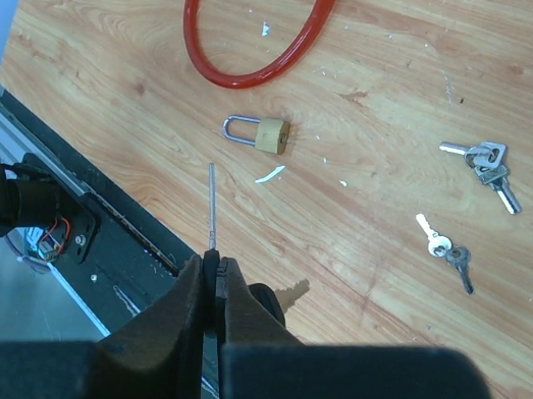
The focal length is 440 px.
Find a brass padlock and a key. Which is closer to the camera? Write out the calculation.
Brass padlock: at (271, 130), depth ≈ 38.7 cm
Key: at (493, 176), depth ≈ 29.4 cm
Compare the depths: 29.4 < 38.7
Answer: key
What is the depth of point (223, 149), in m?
0.437
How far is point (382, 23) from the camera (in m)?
0.345
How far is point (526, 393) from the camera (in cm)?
28.4
